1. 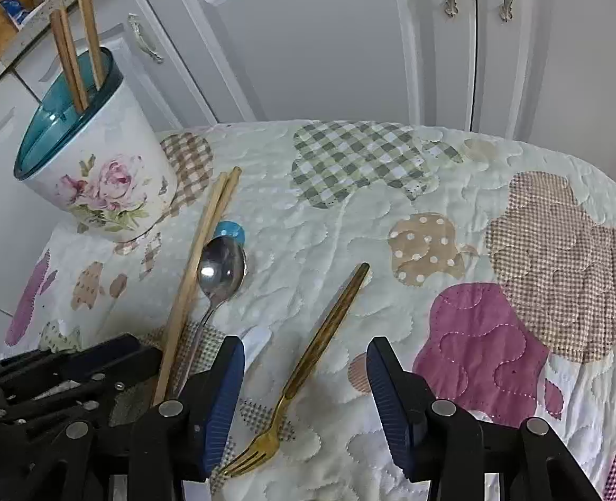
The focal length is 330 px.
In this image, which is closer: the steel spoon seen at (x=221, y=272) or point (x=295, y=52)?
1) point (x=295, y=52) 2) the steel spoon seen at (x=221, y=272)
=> 2)
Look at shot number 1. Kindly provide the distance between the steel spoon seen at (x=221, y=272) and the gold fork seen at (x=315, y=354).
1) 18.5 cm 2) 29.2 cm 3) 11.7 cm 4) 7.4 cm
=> 4)
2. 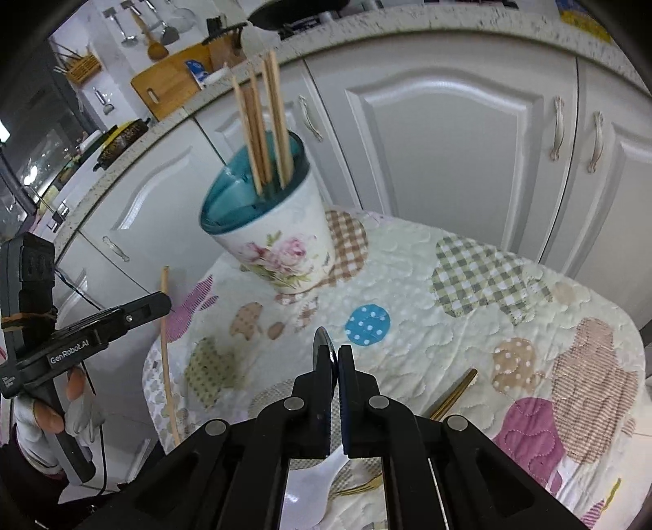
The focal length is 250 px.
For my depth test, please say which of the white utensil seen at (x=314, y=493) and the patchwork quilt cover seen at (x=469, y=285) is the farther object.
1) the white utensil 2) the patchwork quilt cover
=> 2)
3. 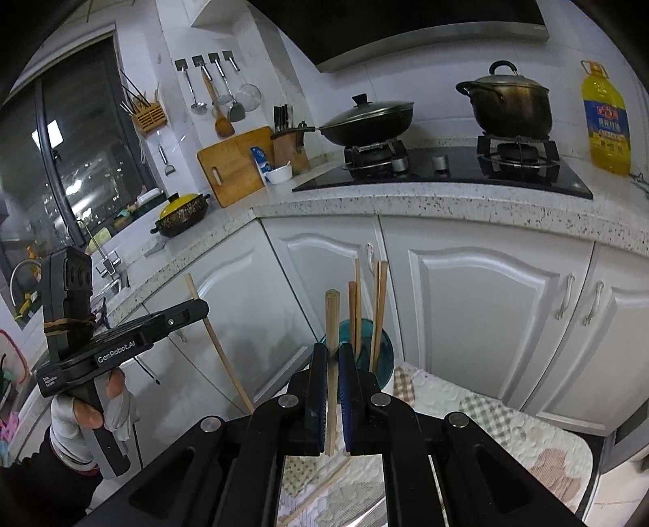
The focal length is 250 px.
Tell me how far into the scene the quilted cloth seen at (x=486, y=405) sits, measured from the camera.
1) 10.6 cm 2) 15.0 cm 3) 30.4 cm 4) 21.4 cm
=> 3)
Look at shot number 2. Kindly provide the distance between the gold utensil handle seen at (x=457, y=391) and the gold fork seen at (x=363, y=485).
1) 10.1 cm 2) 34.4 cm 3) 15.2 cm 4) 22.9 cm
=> 1)
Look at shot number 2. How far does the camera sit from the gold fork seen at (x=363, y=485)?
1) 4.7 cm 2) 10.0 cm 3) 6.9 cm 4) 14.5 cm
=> 4)
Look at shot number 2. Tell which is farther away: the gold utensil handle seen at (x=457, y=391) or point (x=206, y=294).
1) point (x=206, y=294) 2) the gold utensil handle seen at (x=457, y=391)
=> 1)
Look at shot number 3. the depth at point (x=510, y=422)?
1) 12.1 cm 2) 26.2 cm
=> 2)
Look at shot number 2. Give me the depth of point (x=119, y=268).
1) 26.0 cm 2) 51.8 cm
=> 2)
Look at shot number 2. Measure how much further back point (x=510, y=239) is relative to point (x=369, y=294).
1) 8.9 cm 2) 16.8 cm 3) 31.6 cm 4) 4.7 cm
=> 2)
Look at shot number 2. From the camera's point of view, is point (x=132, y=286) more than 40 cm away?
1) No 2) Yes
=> 2)
